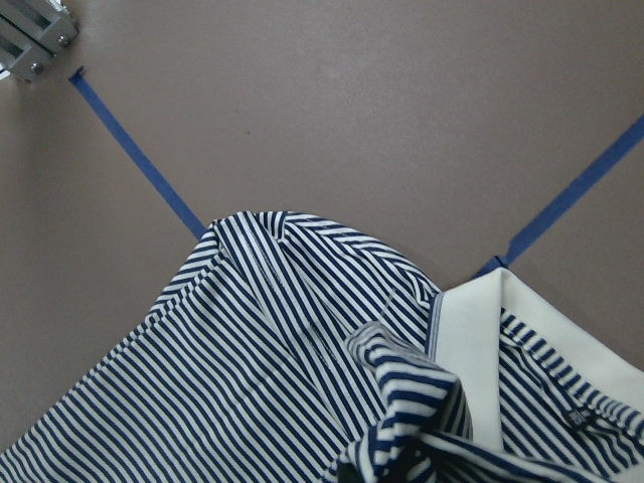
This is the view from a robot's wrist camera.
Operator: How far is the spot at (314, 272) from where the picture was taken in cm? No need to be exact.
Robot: About 30 cm from the camera.
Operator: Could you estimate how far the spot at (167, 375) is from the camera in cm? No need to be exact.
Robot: Approximately 31 cm.
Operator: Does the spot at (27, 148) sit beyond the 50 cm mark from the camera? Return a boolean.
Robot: false
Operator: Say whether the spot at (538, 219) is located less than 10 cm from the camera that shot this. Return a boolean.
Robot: false
